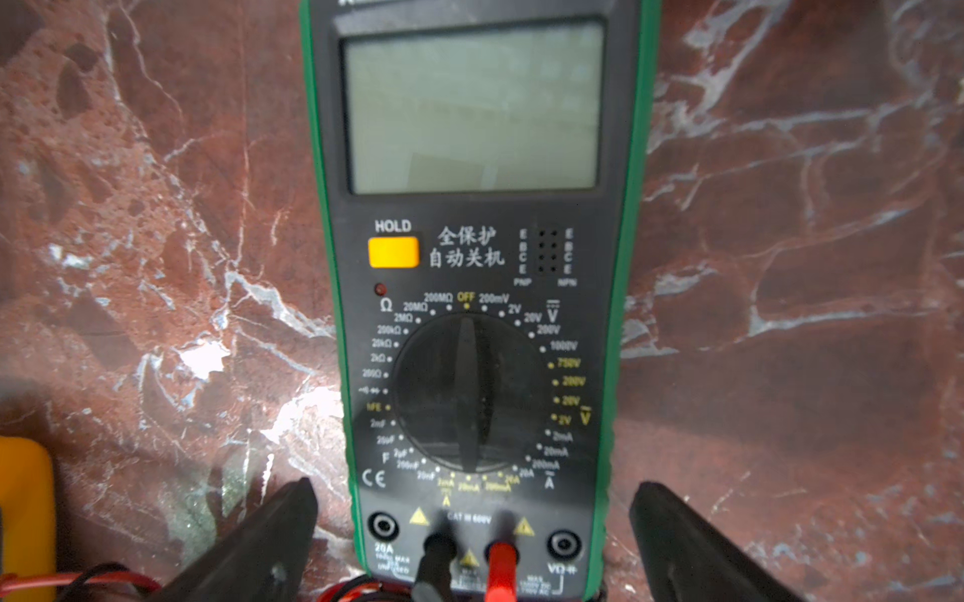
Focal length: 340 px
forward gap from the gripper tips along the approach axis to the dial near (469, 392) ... 0.009 m.
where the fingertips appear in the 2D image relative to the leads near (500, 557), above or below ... Above.
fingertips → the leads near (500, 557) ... 0.021 m.
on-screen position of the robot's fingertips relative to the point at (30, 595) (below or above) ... Above.
